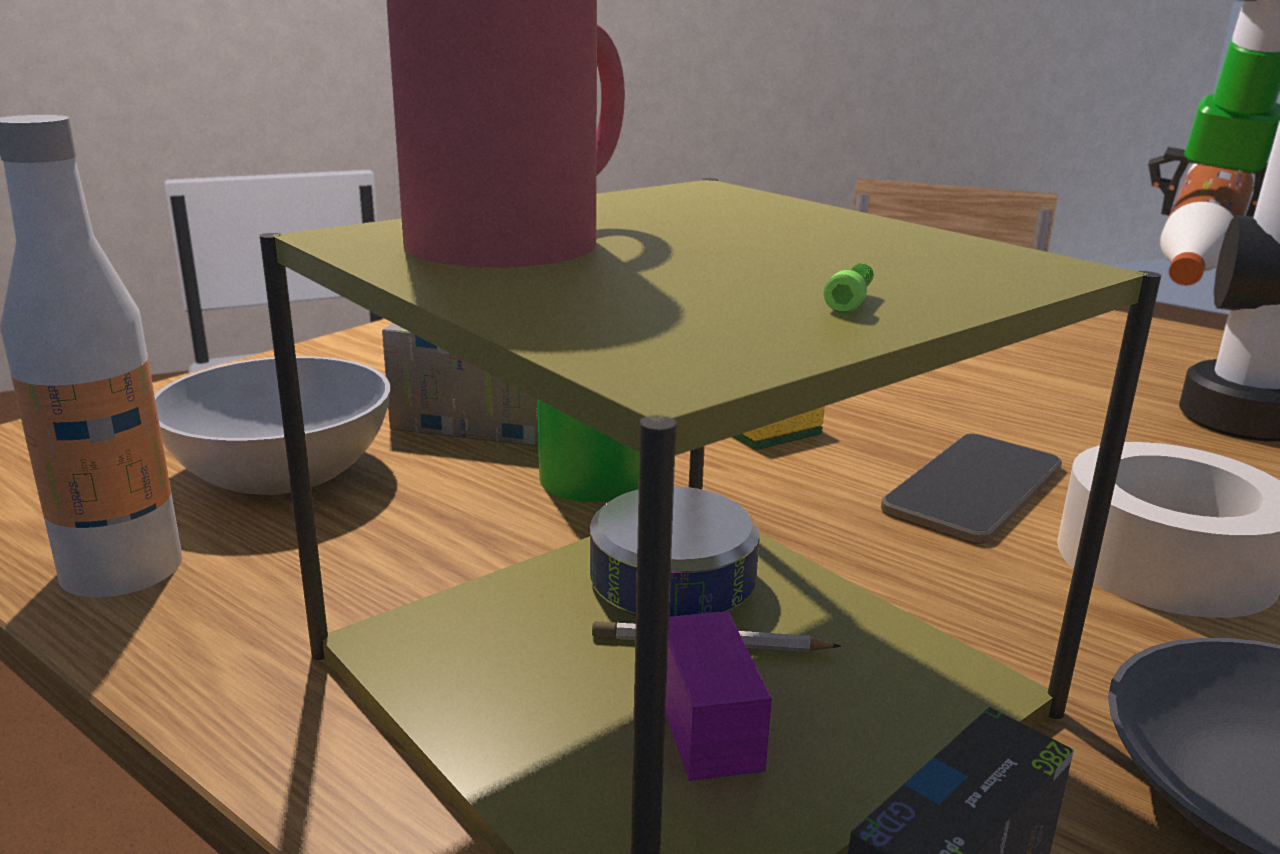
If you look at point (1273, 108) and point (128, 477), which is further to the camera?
point (1273, 108)

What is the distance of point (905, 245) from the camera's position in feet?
1.362

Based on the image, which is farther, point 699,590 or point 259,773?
point 699,590

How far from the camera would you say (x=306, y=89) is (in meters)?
3.360

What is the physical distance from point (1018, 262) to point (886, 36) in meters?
4.161

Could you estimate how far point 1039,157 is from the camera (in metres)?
4.738

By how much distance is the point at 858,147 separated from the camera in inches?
169.85

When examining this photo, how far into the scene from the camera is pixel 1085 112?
475.3 centimetres

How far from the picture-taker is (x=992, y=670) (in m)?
0.469

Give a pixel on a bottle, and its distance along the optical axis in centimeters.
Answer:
(81, 378), 48.5 centimeters

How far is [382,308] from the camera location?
345mm

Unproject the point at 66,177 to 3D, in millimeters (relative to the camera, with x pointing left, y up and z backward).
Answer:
(259, 113, -469)

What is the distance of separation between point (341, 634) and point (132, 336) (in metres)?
0.176

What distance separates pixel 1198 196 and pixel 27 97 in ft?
10.459

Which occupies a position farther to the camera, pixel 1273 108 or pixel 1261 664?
pixel 1273 108

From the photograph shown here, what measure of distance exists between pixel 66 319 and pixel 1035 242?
2076 mm

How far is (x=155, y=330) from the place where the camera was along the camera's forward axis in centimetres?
343.7

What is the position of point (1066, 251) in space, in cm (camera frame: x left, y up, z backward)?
(-206.2, 84.9, -502.3)
